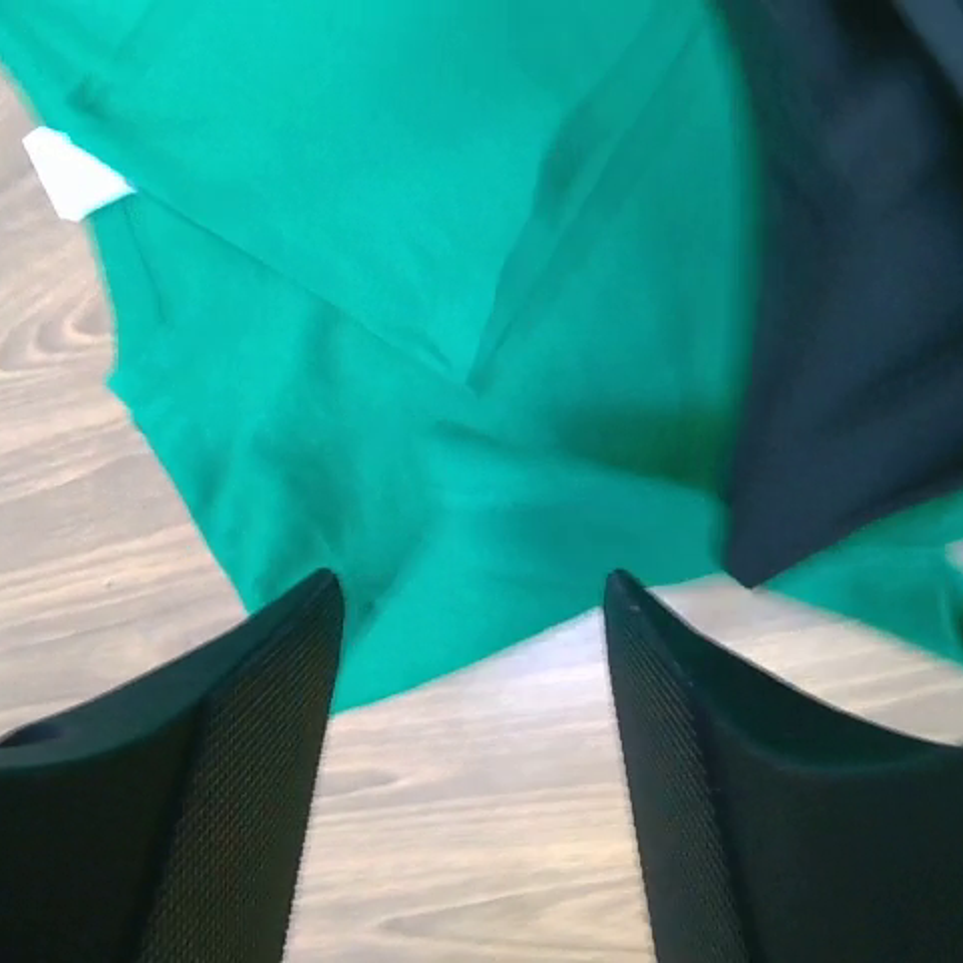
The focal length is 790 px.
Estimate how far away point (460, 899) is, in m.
0.326
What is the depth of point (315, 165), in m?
0.268
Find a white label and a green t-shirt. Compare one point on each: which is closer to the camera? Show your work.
White label: at (83, 185), depth ≈ 29.4 cm
Green t-shirt: at (426, 259), depth ≈ 26.3 cm
Compare the depths: 26.3 < 29.4
Closer to the camera: green t-shirt
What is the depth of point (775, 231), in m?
0.124
